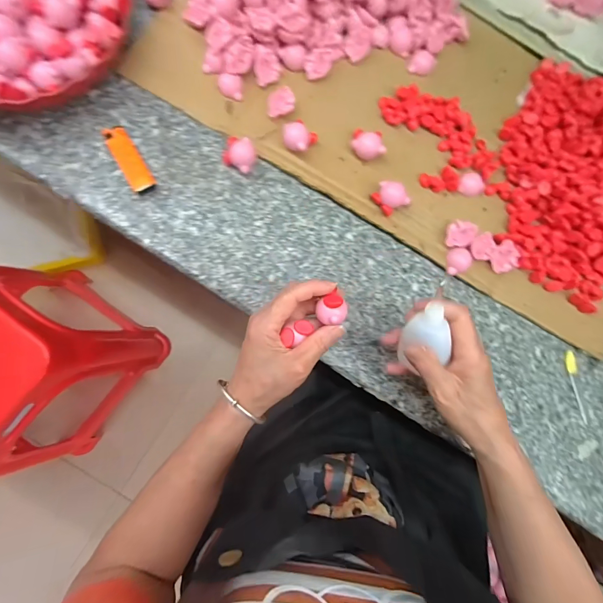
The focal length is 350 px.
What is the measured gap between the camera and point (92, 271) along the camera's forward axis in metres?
1.024

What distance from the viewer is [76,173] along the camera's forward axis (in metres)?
0.382

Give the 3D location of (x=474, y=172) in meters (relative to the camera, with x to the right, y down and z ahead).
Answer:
(0.204, -0.153, 0.412)

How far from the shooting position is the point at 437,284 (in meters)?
0.413

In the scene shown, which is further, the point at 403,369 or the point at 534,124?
the point at 534,124

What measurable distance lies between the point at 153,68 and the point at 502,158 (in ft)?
1.471

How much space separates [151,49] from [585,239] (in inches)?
22.37

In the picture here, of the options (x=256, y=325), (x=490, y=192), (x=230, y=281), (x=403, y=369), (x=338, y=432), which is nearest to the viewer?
(x=256, y=325)

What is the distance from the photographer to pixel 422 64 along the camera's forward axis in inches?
16.72

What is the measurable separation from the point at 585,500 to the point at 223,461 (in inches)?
15.75

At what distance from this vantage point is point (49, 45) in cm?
33.9

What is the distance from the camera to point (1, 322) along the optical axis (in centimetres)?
59.2

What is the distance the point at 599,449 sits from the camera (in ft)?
1.359

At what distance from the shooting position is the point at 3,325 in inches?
23.27

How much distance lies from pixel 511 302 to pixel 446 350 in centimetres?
17.4

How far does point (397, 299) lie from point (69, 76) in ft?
1.359

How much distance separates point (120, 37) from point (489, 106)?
1.450 feet

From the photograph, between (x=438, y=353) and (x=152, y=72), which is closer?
(x=438, y=353)

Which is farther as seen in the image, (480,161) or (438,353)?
(480,161)

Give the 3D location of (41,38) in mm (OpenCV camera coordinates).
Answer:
(-265, -269, 346)

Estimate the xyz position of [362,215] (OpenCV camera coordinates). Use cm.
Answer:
(7.0, -10.0, 40.5)

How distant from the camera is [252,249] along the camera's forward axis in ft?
1.297

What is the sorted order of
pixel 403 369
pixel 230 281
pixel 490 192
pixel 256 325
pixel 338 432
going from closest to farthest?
1. pixel 256 325
2. pixel 403 369
3. pixel 230 281
4. pixel 490 192
5. pixel 338 432
